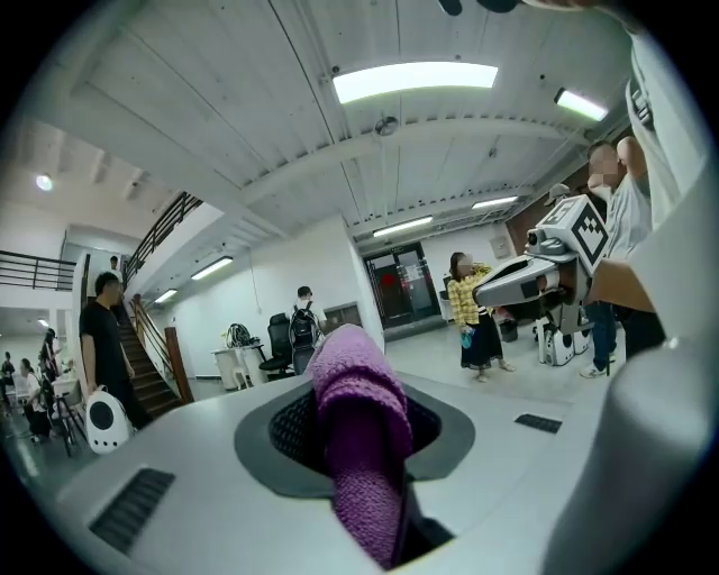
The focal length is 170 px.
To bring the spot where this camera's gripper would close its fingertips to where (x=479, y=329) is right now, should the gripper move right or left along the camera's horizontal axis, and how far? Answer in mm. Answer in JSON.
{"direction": "right", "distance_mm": 1348}

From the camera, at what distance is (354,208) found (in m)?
2.77

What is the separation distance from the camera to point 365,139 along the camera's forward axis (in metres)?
1.37

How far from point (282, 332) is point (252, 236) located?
1.76m

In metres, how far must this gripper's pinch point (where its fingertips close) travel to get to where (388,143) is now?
1.99

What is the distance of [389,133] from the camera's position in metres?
1.06

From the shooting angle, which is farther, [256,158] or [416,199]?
[416,199]

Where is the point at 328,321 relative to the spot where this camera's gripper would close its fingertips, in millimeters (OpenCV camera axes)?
(-427, 478, 2461)

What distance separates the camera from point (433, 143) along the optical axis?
157.4cm

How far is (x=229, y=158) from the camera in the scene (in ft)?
3.85

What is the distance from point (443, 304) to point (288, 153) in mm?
4845

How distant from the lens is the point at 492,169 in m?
2.12

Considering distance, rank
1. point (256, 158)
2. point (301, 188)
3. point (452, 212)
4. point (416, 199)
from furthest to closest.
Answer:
point (452, 212), point (416, 199), point (301, 188), point (256, 158)

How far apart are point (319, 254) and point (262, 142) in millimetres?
1782

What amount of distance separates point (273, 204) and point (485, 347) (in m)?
3.21

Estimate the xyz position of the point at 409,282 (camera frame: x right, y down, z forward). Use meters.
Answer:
(1.560, -0.148, 4.764)

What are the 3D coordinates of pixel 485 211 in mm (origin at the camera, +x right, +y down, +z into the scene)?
(3417, -1997, 3574)

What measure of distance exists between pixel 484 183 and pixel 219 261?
5.12 metres

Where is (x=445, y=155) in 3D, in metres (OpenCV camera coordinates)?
(1.234, -1.820, 1.812)

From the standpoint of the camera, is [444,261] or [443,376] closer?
[443,376]

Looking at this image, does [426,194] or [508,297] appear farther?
[426,194]

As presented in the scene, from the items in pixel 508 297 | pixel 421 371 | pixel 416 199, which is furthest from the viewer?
pixel 416 199

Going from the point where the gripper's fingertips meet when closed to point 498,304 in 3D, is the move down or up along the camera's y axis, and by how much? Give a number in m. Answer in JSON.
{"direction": "up", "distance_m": 0.033}

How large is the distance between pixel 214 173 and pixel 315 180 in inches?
45.39

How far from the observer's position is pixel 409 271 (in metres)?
4.76

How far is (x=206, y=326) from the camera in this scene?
3.06 metres

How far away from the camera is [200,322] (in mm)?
3107
